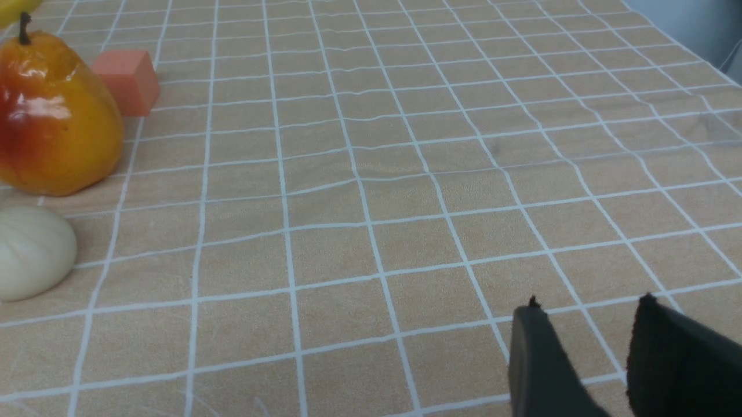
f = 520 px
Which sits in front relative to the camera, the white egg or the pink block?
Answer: white egg
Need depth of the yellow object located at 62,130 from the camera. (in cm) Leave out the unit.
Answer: 29.2
